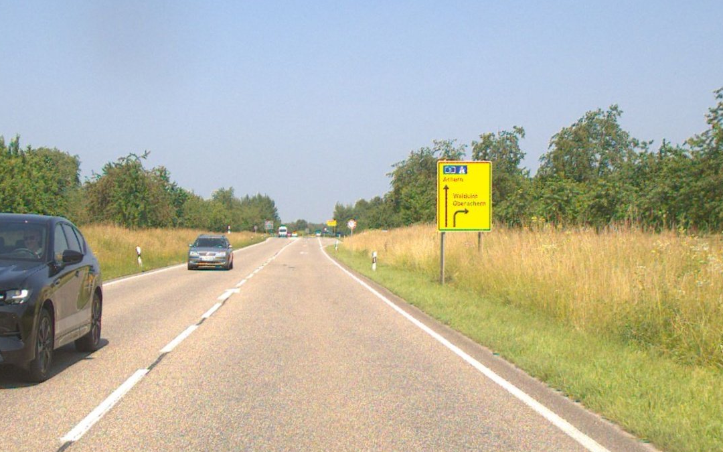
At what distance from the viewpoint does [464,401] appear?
10231 millimetres

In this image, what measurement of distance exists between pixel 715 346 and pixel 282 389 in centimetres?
517

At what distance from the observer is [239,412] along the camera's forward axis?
9.40m

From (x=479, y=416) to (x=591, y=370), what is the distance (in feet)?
7.90

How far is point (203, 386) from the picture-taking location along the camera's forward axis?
35.6 ft

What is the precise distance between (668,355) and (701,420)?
18.1 ft

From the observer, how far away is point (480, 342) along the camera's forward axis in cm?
1605

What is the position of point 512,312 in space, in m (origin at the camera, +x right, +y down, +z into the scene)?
(2.85, 1.56, 20.62)

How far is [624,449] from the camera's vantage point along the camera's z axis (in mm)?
8083

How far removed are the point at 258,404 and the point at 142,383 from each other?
1.73 meters

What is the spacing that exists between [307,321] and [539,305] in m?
4.94

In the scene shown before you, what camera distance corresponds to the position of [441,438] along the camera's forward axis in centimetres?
834

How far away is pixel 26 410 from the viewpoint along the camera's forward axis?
930cm

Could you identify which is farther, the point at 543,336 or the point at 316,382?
the point at 543,336

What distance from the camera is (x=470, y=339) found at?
54.6 ft

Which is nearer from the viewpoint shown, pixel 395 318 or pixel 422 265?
pixel 395 318

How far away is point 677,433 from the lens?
8.26 m

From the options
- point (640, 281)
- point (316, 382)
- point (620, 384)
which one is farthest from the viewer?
point (640, 281)

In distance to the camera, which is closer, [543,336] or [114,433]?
[114,433]

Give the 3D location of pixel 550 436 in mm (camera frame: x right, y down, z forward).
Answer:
(1483, 1582, 8559)

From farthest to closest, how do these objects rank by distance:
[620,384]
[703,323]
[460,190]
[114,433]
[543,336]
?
1. [460,190]
2. [543,336]
3. [703,323]
4. [620,384]
5. [114,433]

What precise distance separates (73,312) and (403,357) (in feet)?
13.9

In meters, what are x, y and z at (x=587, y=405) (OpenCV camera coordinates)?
(2.10, 1.59, 10.15)
